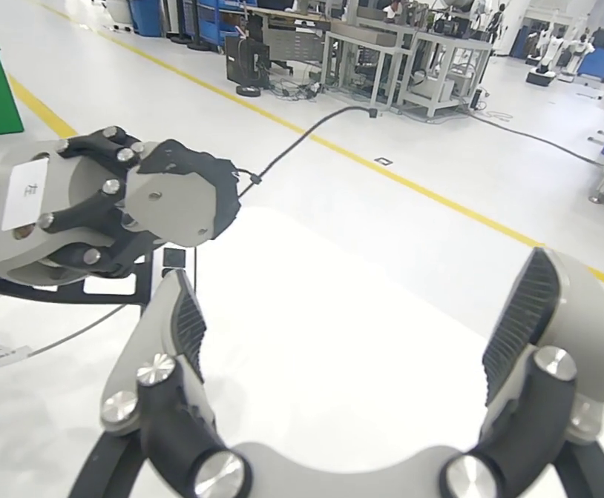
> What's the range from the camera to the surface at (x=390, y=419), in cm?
32.5 centimetres.
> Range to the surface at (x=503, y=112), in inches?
161.4 inches.
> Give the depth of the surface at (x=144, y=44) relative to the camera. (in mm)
4450 millimetres.
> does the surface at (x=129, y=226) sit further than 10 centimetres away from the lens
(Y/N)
Y.
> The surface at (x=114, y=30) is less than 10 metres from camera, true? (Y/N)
Y.
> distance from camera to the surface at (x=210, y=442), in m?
0.071 metres.
